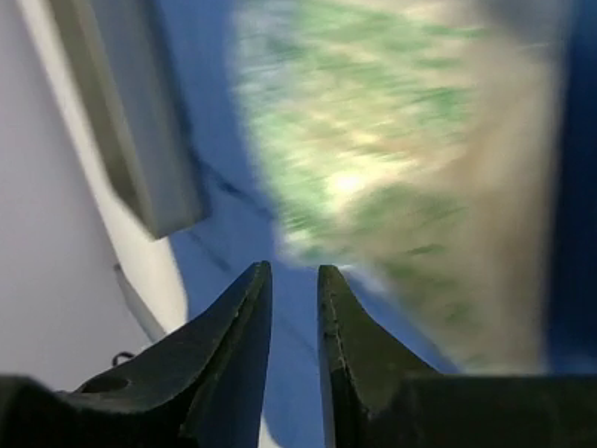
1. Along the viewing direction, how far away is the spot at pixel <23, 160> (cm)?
approximately 70.3cm
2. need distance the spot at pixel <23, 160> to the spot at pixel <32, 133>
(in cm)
approximately 3.5cm
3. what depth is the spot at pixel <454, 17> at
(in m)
approximately 0.088m
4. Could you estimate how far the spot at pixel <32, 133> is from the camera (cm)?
approximately 69.6cm
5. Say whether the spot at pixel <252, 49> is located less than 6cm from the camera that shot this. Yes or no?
no
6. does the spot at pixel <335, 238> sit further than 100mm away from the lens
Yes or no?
yes
